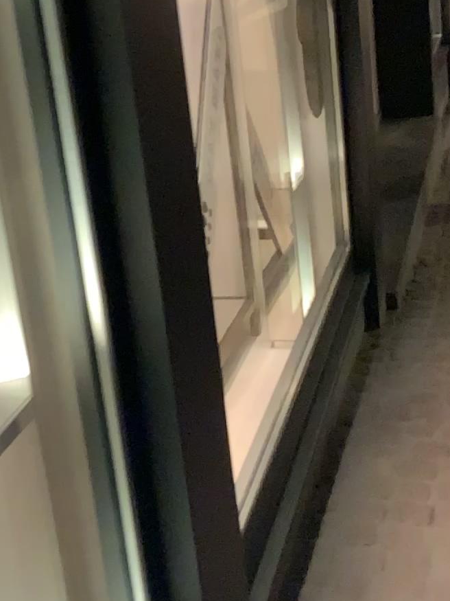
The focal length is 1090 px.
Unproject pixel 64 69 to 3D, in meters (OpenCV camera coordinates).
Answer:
(-0.20, -0.28, 1.32)

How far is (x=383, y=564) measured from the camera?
2.41m

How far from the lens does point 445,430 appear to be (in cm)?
298

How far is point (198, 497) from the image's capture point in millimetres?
1705

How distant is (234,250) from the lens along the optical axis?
3.64m

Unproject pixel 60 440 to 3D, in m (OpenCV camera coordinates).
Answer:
(-0.23, 0.20, 1.56)

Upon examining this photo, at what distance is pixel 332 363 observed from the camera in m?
3.05

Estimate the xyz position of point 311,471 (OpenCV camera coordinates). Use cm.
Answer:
(21, 42, 272)

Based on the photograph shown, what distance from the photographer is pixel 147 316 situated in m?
1.49

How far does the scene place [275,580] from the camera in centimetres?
238

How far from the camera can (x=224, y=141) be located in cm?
359

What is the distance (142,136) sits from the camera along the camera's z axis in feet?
4.57
